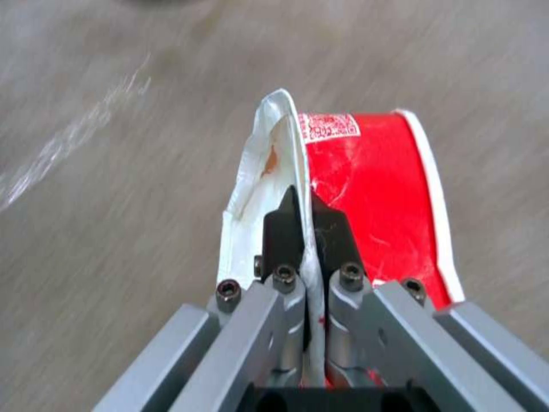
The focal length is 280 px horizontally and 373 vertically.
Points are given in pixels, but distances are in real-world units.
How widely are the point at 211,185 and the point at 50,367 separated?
17.5cm

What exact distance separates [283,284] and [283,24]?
17.17 inches

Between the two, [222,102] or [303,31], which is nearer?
[222,102]

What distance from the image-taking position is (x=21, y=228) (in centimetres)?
28.5

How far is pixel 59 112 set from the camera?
0.345m

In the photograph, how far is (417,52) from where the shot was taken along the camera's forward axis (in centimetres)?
41.3

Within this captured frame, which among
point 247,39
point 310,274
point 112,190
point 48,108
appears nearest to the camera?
point 310,274

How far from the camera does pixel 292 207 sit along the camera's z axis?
5.06 inches

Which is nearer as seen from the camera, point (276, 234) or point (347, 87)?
point (276, 234)

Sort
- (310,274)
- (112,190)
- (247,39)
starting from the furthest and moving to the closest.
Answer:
1. (247,39)
2. (112,190)
3. (310,274)

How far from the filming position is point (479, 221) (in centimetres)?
26.3

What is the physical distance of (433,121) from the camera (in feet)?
1.100

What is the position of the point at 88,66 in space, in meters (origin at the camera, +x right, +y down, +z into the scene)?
(-0.265, -0.148, 0.395)

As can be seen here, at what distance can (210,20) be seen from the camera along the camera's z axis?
0.461 meters

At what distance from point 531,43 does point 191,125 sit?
507 mm

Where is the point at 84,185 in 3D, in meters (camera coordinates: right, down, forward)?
(-0.197, -0.015, 0.287)

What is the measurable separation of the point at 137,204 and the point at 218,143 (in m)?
0.098

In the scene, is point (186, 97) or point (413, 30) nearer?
point (186, 97)

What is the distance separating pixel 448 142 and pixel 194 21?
399 mm

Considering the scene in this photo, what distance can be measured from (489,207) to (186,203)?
11.76 inches

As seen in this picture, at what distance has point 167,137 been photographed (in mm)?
323

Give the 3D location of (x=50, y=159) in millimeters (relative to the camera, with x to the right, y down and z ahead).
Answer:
(-248, -37, 305)

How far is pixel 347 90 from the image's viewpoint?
36.7 cm
